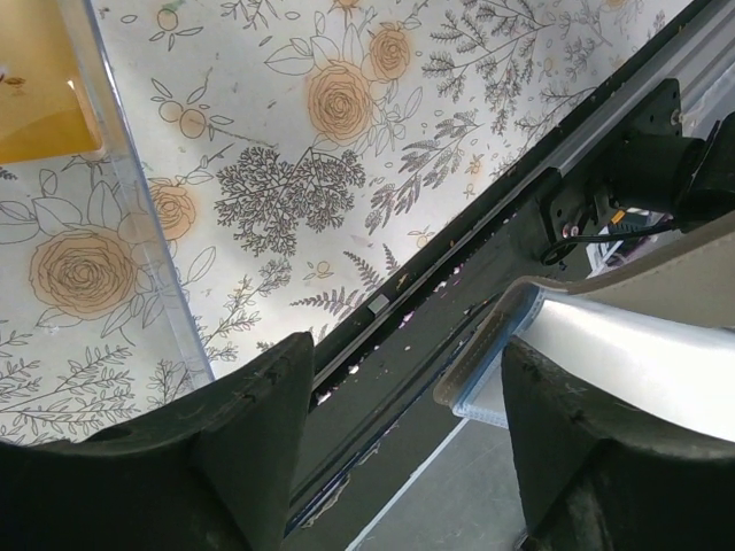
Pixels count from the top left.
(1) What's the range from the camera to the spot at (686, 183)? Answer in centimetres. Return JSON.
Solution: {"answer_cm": 34.4}
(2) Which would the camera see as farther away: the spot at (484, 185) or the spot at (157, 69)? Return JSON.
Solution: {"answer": "spot at (484, 185)"}
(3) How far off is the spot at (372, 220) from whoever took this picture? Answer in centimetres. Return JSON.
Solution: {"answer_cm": 30.0}
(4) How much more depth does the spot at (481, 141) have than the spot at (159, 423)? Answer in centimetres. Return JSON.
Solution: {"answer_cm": 24.9}
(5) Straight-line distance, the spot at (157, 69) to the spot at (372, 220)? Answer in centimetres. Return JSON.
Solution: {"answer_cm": 13.5}
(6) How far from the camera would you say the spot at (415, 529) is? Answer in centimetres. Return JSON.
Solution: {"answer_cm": 40.7}
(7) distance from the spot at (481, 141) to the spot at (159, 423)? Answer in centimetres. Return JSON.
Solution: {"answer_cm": 29.6}
